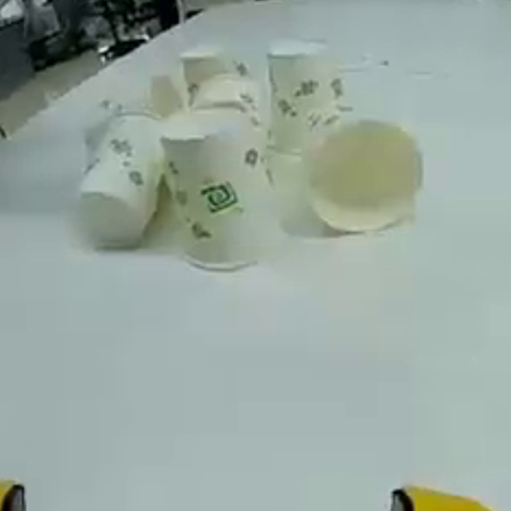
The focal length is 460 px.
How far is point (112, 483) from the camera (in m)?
0.184
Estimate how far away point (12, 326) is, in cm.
28.5
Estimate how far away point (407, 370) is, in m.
0.191
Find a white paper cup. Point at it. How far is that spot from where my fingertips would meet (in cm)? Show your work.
Where the fingertips would meet: at (242, 455), depth ≈ 12.8 cm
White paper cup: at (125, 167), depth ≈ 29.8 cm
Forward = object depth − fingertip depth = 29.8 − 12.8 = 17.0 cm
Right of the fingertips ≈ -6.4 cm
Down from the fingertips ≈ -12.3 cm
Total distance = √(forward² + right² + down²) = √(17.0² + (-6.4)² + (-12.3)²) = 21.9 cm
